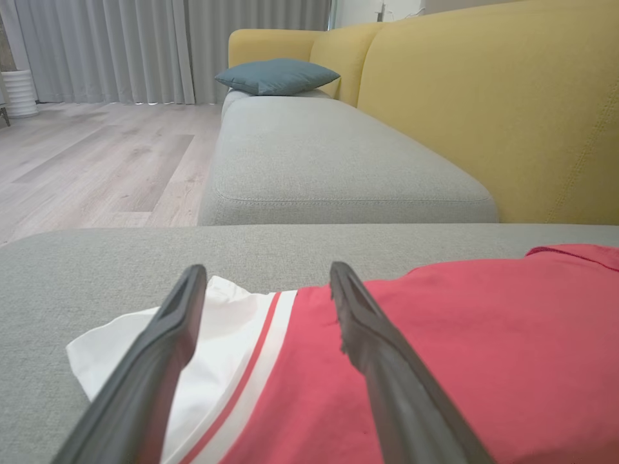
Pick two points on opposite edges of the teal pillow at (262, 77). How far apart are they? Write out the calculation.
True span: about 64.2 cm
Opposite edges: (215, 77), (338, 77)
Span in the image = 338 - 215 = 123 px
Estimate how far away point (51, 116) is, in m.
2.643
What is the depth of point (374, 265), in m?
0.300
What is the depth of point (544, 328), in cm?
15.9
